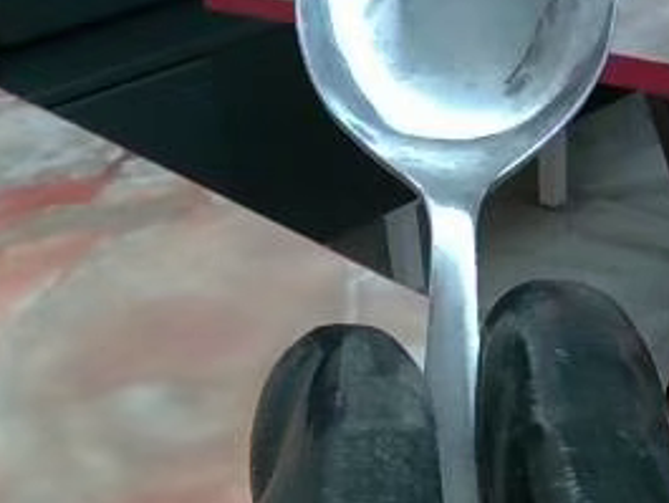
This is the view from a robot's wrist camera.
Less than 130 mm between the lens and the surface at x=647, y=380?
yes

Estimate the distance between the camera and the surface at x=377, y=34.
128 mm

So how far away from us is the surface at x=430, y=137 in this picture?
124 mm

